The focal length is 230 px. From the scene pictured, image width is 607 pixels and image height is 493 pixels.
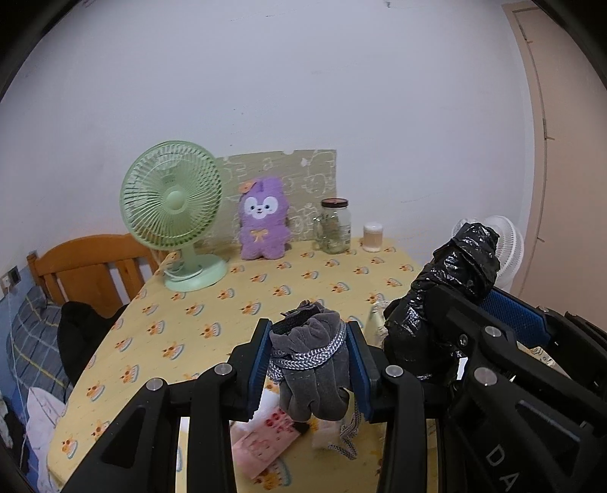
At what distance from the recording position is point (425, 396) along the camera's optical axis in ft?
0.20

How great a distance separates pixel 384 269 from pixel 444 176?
0.48m

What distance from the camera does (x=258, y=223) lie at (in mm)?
591

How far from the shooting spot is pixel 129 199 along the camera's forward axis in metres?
0.33

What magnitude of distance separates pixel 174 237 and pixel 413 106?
791 millimetres

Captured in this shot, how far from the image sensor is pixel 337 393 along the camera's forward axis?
0.10 m

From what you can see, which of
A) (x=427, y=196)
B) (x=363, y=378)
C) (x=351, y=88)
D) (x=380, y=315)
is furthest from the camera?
(x=427, y=196)

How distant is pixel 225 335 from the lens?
0.36 m

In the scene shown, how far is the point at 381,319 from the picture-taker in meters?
0.23

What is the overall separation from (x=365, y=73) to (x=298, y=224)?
0.54 m

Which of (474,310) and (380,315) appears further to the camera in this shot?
(380,315)

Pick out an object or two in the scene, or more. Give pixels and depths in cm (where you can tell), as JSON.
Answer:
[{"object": "pink packet", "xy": [265, 439], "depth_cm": 18.8}, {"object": "wooden chair", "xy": [90, 269]}, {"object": "grey velvet pouch", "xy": [311, 364], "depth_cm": 9.3}, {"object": "purple plush toy", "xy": [263, 223], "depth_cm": 59.2}, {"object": "yellow table", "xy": [265, 295], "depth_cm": 46.6}]

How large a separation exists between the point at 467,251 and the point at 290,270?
47.3cm

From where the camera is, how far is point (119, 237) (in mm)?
608

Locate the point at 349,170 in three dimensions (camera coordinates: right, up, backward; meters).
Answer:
(0.132, 0.289, -0.663)

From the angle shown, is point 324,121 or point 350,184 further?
point 350,184

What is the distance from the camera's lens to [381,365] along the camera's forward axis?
0.262 feet

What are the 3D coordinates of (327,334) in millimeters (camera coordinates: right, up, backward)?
(9, -30, -99)
